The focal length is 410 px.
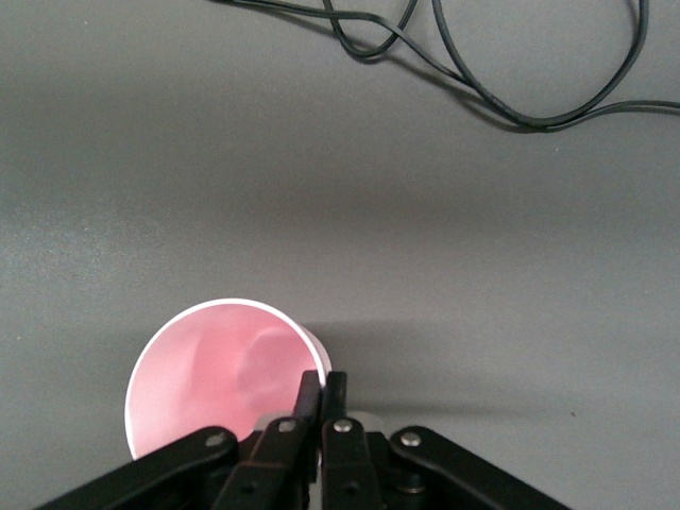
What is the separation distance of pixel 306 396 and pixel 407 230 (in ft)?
0.41

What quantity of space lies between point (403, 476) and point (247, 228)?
16.9 cm

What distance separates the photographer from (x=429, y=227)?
238mm

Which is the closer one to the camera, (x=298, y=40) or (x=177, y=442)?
(x=177, y=442)

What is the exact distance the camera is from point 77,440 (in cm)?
23.5

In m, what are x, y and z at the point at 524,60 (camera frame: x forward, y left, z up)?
(0.243, -0.108, 0.117)

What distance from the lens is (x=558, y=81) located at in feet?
0.79

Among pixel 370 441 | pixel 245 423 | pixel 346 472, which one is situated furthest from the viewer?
pixel 245 423

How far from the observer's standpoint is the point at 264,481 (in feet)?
0.29

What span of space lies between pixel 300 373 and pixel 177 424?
71 millimetres

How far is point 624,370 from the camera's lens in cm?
23.0

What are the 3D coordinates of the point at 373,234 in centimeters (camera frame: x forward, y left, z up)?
(23.8, -1.8, 1.3)

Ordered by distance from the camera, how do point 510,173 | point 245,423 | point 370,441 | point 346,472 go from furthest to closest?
point 510,173 → point 245,423 → point 370,441 → point 346,472

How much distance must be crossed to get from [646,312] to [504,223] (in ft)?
0.31

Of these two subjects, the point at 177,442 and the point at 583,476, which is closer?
the point at 177,442

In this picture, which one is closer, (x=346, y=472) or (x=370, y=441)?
(x=346, y=472)

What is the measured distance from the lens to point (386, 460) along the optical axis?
0.11m

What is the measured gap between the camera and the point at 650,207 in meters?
0.24

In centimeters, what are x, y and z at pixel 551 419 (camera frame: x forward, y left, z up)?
(22.9, -11.7, -9.1)

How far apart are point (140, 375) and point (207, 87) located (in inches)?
6.77

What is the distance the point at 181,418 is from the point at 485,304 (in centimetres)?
16.7

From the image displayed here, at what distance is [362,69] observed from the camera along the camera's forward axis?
0.24 m

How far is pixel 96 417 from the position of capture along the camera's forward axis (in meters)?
0.23
